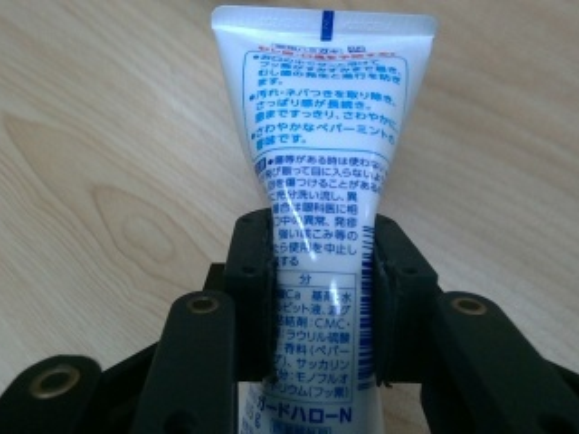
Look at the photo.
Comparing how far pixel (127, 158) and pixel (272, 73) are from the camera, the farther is pixel (127, 158).
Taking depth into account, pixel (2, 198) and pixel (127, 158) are 5.6 cm apart.
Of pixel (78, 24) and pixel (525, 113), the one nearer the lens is pixel (525, 113).
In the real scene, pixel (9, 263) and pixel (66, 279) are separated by 2.6 cm, point to point.
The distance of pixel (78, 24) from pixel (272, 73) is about 13.6 cm.
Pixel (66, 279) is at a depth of 15.1 cm.
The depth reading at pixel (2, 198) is 16.0 cm.
